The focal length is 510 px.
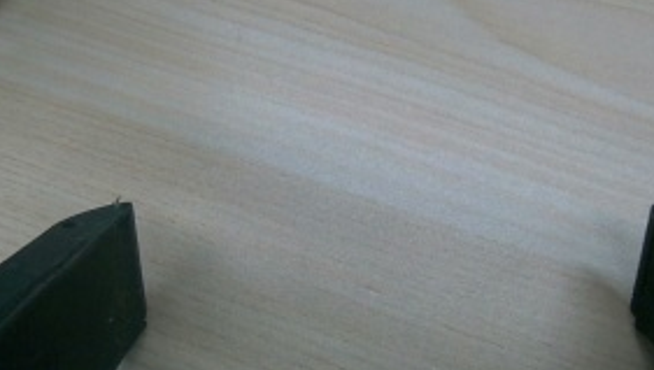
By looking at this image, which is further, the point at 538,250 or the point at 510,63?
the point at 510,63

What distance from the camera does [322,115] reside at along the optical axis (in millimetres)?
120

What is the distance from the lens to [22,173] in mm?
115

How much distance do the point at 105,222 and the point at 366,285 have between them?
0.050 m

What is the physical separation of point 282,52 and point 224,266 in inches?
2.25

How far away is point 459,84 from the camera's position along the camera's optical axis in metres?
0.122

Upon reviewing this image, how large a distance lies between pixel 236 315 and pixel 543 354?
0.059m

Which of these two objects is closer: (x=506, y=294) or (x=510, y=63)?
(x=506, y=294)

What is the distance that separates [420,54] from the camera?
12.7 centimetres

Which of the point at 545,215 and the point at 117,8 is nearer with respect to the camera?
the point at 545,215

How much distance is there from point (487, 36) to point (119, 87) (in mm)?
93

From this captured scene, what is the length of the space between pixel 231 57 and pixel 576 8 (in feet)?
0.302

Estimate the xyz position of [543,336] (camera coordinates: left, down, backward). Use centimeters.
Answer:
(-4.1, 2.9, -9.5)

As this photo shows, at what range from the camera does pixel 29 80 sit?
0.416ft

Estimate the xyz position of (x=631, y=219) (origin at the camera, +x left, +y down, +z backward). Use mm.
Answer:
(-65, 7, -105)

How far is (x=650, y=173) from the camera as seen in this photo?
11.0 centimetres

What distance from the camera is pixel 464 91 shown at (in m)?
0.122

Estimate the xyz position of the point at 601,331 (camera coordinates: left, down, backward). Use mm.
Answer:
(-53, 28, -95)

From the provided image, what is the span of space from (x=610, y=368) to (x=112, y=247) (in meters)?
0.089

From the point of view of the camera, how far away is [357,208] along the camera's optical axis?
0.109 m

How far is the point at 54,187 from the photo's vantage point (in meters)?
0.113
